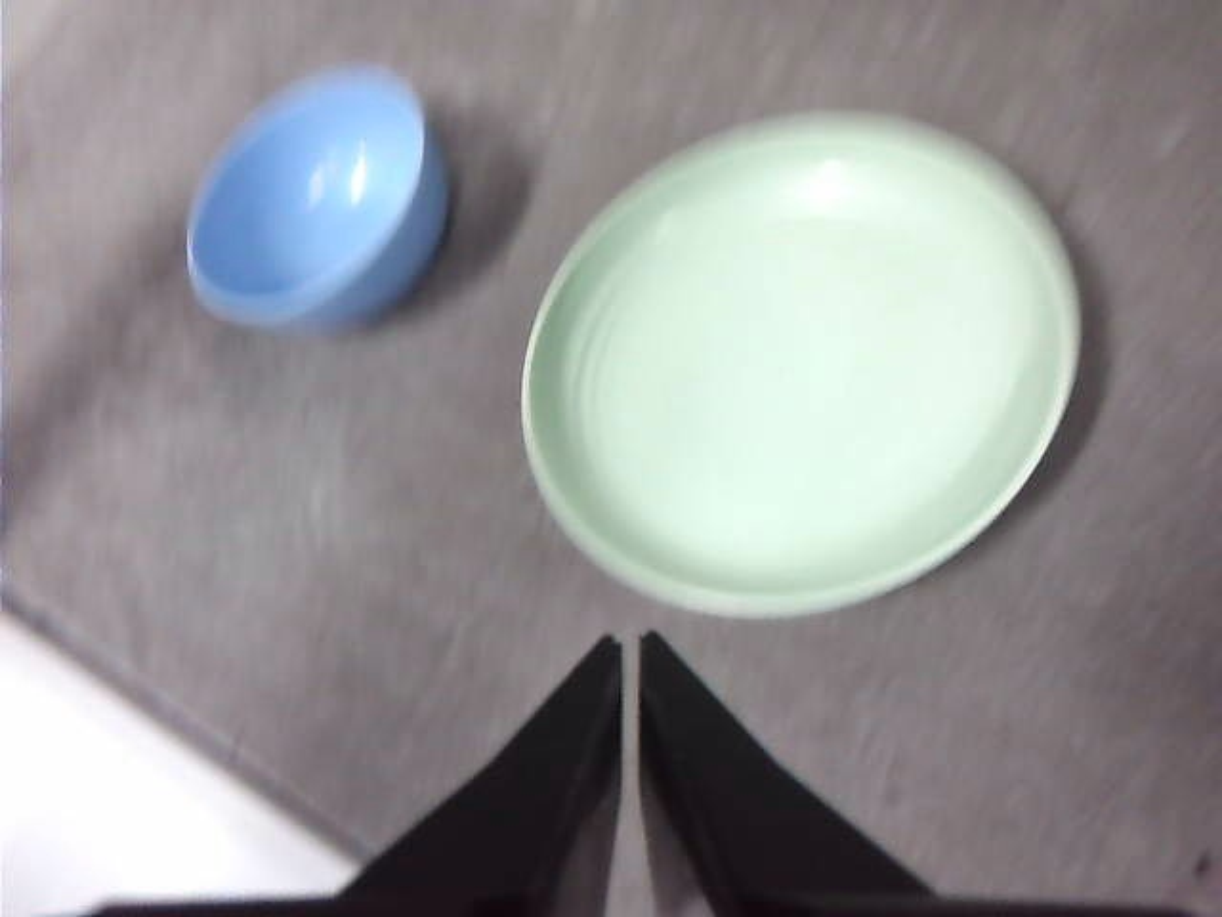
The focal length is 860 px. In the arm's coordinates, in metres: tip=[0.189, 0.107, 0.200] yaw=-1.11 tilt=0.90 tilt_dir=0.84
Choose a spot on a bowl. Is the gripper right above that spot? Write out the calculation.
Bowl: pixel (319, 197)
Where the gripper would land: (865, 776)
Offset right in the picture ≈ -0.250 m
Offset up in the picture ≈ 0.298 m
Picture right, in the arm's axes = (cos(yaw), sin(yaw)) = (cos(-1.11), sin(-1.11)) = (0.445, -0.896)
Picture up, in the arm's axes = (-sin(yaw), cos(yaw)) = (0.896, 0.445)
Move = offset right × picture right + offset up × picture up = -0.250 × (0.445, -0.896) + 0.298 × (0.896, 0.445) = (0.156, 0.357) m
New position = tip + move = (0.189, 0.107) + (0.156, 0.357) = (0.345, 0.464) m
Distance to move = √(0.156² + 0.357²) = 0.390 m
Lined up (within 0.02 m)? 0.390 ≥ 0.02, so no
